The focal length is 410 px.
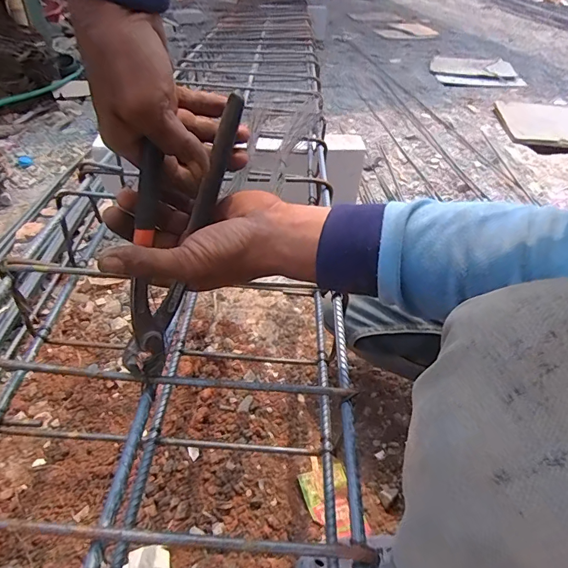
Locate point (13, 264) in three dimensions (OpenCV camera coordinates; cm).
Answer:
(-26.9, -1.9, 40.6)

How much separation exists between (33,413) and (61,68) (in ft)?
5.796

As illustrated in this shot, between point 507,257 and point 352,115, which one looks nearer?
point 507,257

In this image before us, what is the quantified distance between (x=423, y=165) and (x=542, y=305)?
4.095 feet

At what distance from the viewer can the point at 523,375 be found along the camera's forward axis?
0.438 feet

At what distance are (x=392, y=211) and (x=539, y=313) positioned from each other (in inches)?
5.81

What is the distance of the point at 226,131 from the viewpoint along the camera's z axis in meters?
0.307

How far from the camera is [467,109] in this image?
1665 mm

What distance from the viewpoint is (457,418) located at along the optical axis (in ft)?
0.493

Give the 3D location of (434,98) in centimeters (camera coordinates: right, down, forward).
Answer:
(66.0, -81.3, 178.5)

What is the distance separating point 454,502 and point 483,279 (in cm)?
13.9

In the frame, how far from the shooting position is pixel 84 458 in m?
0.548

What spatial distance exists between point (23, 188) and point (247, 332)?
2.830 feet

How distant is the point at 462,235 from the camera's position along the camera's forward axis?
0.824ft

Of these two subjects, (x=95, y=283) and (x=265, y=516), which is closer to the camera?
(x=265, y=516)

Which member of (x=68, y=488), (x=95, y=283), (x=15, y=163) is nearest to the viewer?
(x=68, y=488)

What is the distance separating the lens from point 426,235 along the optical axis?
25.9 centimetres

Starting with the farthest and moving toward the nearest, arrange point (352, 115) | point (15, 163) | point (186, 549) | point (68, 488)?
point (352, 115) > point (15, 163) > point (68, 488) > point (186, 549)

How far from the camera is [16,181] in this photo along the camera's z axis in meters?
1.165

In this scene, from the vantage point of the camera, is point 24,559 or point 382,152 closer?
point 24,559

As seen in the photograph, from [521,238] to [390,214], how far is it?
0.078 meters

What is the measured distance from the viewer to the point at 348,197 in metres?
0.956

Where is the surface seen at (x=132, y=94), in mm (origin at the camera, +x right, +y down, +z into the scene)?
(-87, -109, 235)
